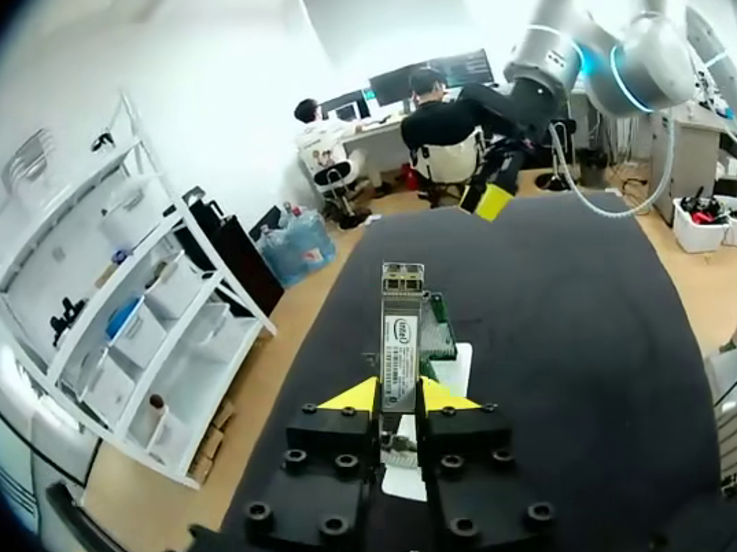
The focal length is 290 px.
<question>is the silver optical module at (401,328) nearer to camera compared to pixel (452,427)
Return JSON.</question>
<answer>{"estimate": false}</answer>
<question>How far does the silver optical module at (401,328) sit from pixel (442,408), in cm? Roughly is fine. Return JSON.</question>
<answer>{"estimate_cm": 4}</answer>
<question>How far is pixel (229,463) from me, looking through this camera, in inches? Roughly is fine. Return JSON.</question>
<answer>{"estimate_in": 45}</answer>
